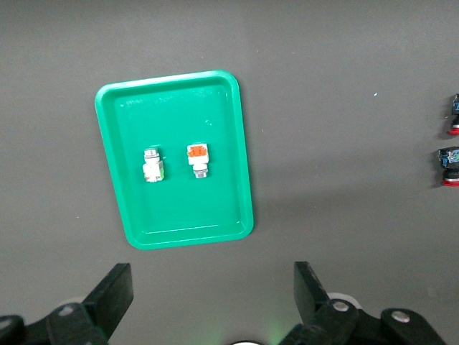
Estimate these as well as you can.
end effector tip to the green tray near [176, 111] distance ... 16.7 in
